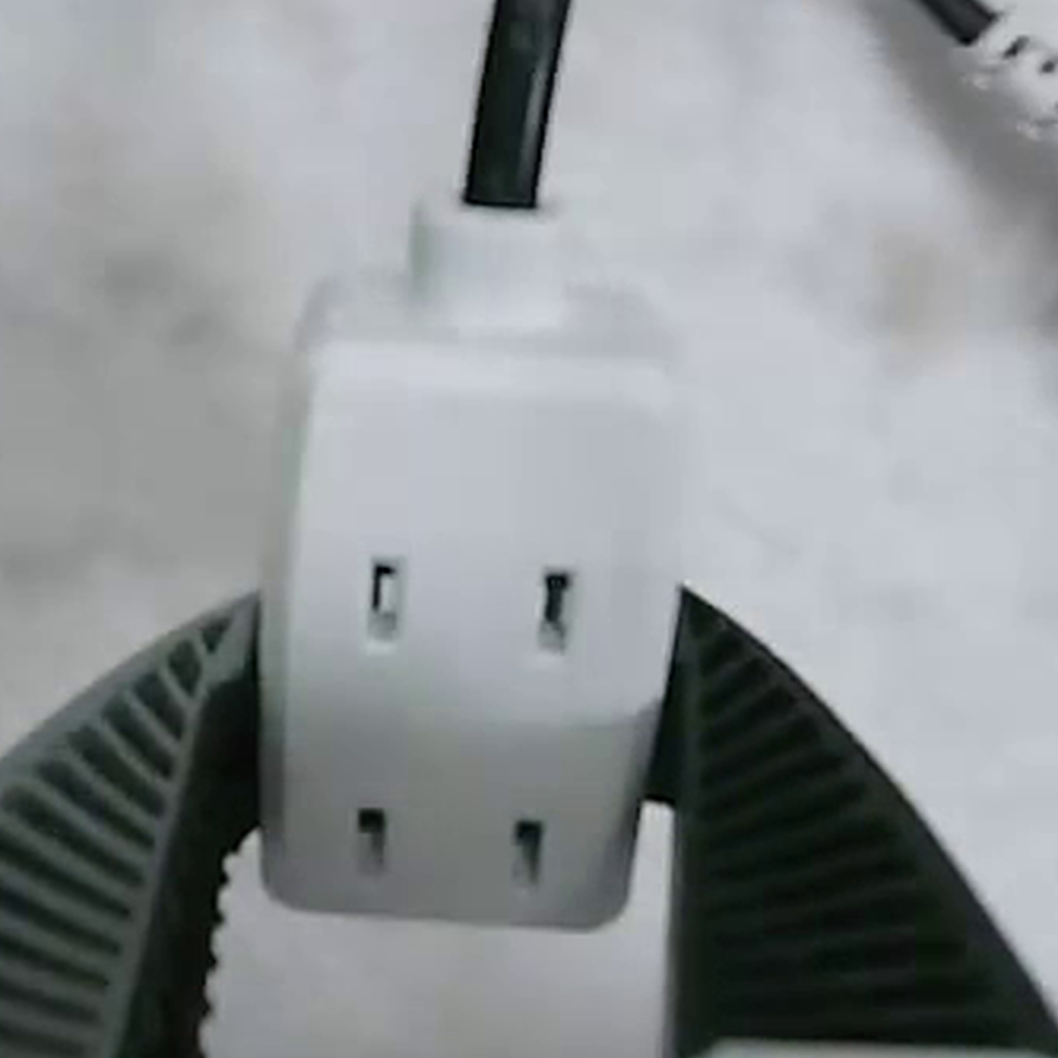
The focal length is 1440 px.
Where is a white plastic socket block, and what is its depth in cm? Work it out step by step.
Position in the image: (467, 600)
Edge pixels: (447, 920), (498, 212)
Apparent size = √((498 − 447)² + (920 − 212)²) = 710 px
Physical size ≈ 5.2 cm
Distance = focal length × physical size / apparent size = 1440 × 5.2 / 710 = 10.5 cm
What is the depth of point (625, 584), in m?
0.099
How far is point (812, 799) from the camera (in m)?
0.094
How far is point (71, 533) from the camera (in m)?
0.172
